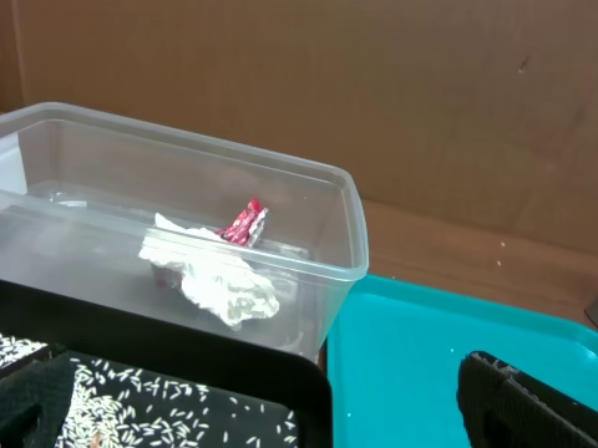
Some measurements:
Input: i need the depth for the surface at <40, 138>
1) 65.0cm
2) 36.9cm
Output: 2
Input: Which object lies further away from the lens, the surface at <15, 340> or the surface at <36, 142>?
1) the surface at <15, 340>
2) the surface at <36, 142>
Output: 2
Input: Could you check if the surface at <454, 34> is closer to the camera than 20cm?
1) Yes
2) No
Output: 2
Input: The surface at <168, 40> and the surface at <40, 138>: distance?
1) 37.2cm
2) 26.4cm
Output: 2
